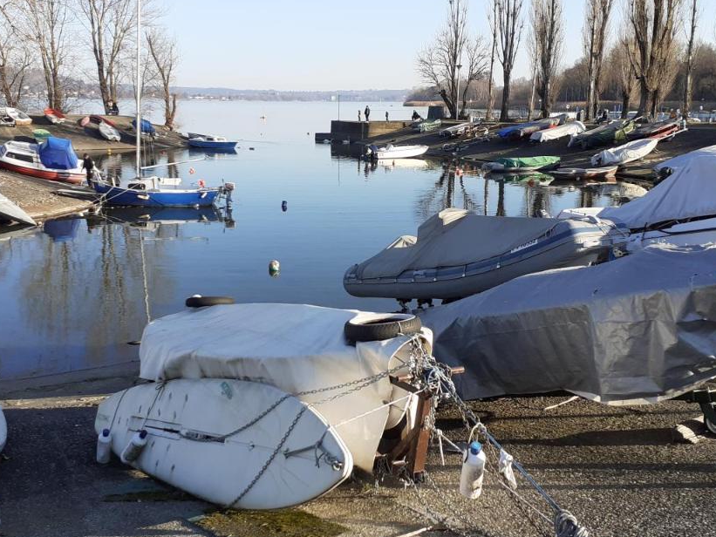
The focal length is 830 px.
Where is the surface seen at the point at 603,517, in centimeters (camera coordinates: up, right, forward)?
(-220, 217, 745)

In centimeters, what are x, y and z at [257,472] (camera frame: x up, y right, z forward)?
(-189, -93, 775)

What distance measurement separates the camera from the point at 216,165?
62.8m

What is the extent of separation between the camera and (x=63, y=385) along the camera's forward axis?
13439 mm

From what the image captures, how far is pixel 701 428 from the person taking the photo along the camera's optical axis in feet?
30.9

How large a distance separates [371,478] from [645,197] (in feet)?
35.7

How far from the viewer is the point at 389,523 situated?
754 cm

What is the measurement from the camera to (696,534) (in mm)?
7018

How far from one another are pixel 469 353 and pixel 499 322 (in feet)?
1.73

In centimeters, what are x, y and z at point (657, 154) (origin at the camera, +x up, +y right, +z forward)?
(717, 1882, 5247)

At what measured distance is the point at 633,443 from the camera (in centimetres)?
922

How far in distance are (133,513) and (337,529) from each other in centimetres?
204

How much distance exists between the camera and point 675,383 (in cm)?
837

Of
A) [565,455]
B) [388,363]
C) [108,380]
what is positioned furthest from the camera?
[108,380]

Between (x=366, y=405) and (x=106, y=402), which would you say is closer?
(x=366, y=405)

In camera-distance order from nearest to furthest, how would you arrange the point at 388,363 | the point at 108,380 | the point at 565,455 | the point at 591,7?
the point at 388,363, the point at 565,455, the point at 108,380, the point at 591,7

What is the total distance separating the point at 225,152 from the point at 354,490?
66797mm

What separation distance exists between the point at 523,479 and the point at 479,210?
3100cm

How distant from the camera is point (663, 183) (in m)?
17.0

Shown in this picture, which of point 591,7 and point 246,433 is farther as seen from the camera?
point 591,7

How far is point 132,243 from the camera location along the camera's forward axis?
29072mm

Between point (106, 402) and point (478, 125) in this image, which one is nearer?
point (106, 402)

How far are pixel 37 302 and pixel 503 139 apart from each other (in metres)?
52.9
